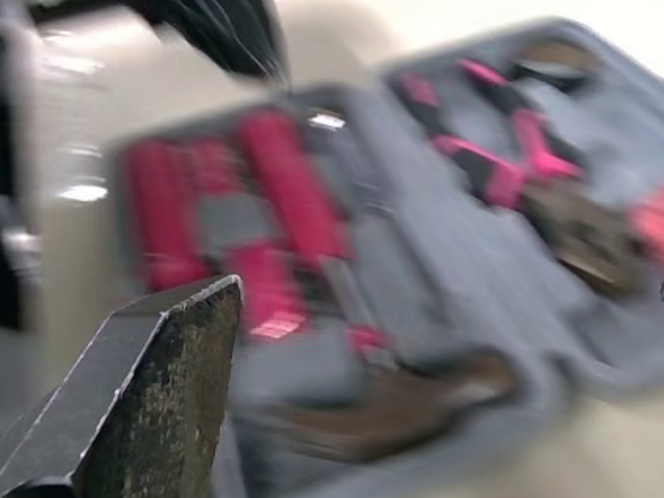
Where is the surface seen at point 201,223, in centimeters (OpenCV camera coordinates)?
(-5.1, -1.0, 25.1)

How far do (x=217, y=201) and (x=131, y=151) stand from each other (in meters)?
0.058

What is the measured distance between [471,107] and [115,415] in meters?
0.246

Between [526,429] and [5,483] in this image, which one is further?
[526,429]

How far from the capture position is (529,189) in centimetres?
23.0

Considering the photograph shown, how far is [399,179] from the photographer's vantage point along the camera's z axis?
0.816 feet

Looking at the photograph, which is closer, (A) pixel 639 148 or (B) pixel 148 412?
(B) pixel 148 412

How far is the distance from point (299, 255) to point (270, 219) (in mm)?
25

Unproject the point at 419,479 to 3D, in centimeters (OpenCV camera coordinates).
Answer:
(2.4, 6.3, 16.6)

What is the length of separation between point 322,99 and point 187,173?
0.233ft

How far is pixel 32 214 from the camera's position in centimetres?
30.1

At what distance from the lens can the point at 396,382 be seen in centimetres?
18.7

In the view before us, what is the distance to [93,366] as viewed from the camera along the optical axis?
6.9 cm

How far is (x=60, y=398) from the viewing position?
0.066m

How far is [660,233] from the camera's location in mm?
209

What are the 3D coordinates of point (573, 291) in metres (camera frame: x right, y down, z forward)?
(0.082, 0.014, 0.201)

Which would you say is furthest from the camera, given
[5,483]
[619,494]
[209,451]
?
[619,494]

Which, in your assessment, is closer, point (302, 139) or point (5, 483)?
point (5, 483)

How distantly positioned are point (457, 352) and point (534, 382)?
0.087ft

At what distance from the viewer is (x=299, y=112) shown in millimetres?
293

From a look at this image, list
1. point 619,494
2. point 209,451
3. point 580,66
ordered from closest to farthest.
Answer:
point 209,451 → point 619,494 → point 580,66

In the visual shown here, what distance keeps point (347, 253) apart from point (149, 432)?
16.4 cm

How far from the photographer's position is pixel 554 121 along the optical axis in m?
0.262
